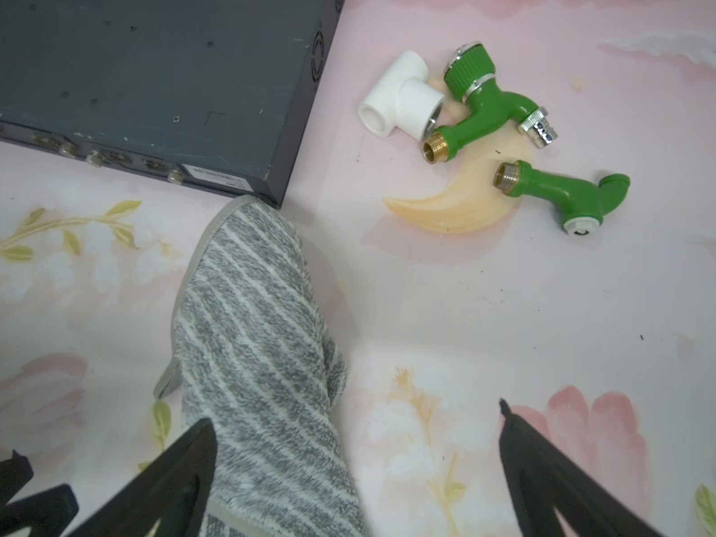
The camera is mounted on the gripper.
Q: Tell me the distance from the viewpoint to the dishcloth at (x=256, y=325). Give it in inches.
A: 7.1 in
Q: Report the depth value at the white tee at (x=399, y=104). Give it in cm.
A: 24.5 cm
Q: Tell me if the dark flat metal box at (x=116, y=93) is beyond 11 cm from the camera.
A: Yes
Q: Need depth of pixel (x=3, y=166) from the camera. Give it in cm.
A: 26.5 cm
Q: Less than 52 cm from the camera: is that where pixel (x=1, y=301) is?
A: Yes
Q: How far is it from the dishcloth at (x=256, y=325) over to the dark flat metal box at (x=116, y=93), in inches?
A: 8.4 in
